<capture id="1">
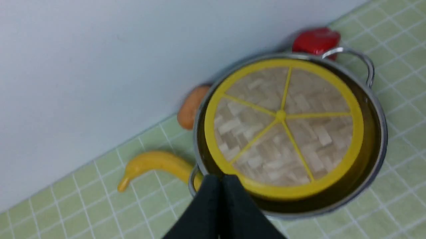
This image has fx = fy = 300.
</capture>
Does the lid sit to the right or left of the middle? Right
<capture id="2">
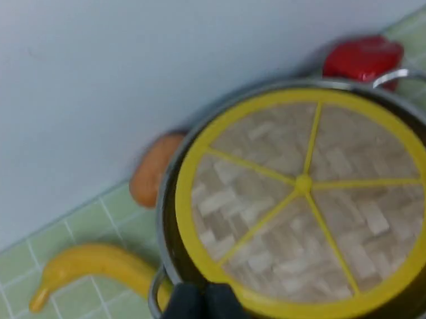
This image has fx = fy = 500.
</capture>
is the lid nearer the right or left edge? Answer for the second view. Right
